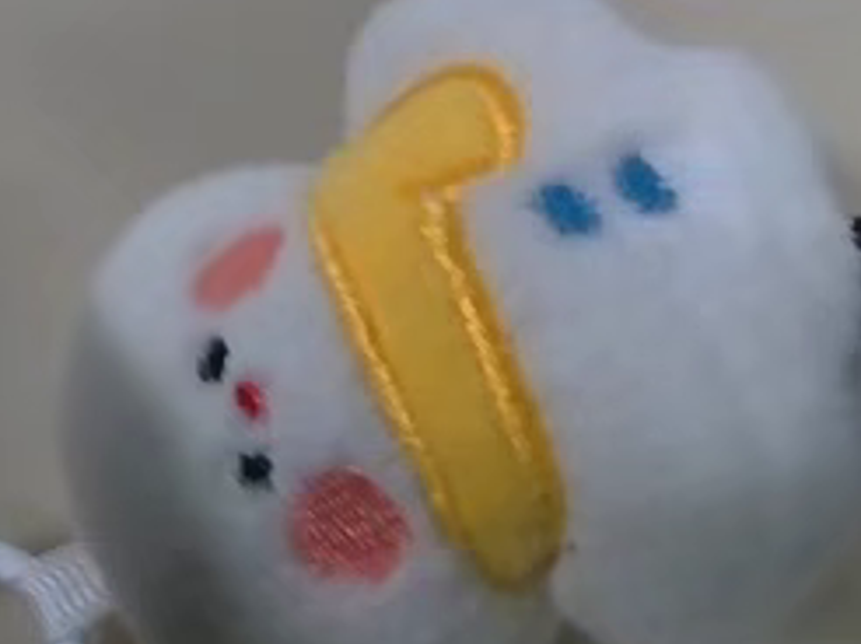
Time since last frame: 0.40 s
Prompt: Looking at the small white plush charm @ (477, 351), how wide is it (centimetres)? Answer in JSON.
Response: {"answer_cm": 6.0}

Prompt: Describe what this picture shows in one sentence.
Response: A close-up, slightly blurry view of a white plush snowman-like toy with a stitched face, pink cheeks, a yellow scarf and two blue dots on its body.

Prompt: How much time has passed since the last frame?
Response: 0.40 s

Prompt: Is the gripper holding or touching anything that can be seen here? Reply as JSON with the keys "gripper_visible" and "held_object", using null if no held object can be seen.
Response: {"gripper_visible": false, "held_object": null}

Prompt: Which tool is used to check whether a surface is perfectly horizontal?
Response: A spirit level

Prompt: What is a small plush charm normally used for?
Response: It is normally hung on a bag or keys as a decoration.

